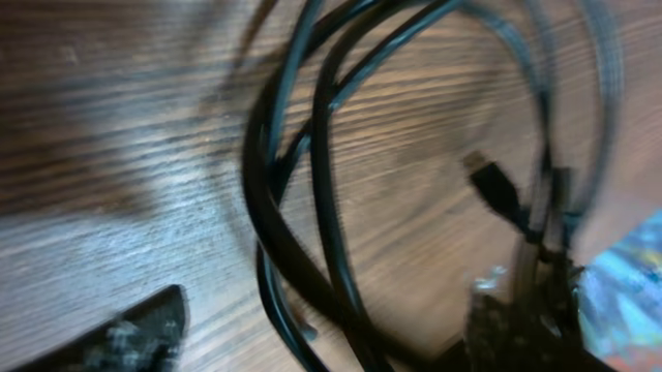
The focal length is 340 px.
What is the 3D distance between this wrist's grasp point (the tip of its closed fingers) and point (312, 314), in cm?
9.1

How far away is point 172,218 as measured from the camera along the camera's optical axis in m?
0.111

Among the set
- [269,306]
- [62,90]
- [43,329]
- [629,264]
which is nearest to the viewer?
[62,90]

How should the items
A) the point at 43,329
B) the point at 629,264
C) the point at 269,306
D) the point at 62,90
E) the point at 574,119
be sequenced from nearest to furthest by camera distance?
the point at 62,90, the point at 43,329, the point at 269,306, the point at 574,119, the point at 629,264

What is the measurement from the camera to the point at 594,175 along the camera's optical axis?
326 mm

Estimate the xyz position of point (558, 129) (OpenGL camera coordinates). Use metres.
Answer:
(0.159, 0.040, -0.235)

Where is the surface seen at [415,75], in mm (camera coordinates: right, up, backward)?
(34, 46, -139)

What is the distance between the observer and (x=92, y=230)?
0.099 m

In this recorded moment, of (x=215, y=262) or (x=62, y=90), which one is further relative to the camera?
(x=215, y=262)

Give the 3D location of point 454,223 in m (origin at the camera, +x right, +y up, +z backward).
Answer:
(0.079, -0.024, -0.217)

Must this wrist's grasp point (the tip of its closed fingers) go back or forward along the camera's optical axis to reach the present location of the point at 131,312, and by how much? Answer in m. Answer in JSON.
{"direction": "back", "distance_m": 0.020}

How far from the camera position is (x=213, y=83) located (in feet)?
0.321

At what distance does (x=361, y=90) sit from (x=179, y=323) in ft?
0.322

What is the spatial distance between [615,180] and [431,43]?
0.370 meters

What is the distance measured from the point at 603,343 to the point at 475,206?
3.150ft

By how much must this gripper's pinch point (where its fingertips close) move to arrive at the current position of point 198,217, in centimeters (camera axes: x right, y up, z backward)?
(-4.5, 2.3, -2.0)

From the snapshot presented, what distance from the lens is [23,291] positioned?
0.096m

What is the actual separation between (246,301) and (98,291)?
5.7 cm

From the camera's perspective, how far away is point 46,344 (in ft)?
0.353

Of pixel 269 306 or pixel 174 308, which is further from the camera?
pixel 269 306

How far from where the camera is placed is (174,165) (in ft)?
0.337

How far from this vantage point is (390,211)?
173 millimetres

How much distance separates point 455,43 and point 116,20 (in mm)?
124

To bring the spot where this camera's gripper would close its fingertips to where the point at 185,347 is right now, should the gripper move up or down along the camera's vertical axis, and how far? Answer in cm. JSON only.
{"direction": "down", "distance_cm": 3.4}

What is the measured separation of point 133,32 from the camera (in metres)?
0.082

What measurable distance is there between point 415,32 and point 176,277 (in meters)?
0.128

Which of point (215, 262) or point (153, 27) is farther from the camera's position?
point (215, 262)
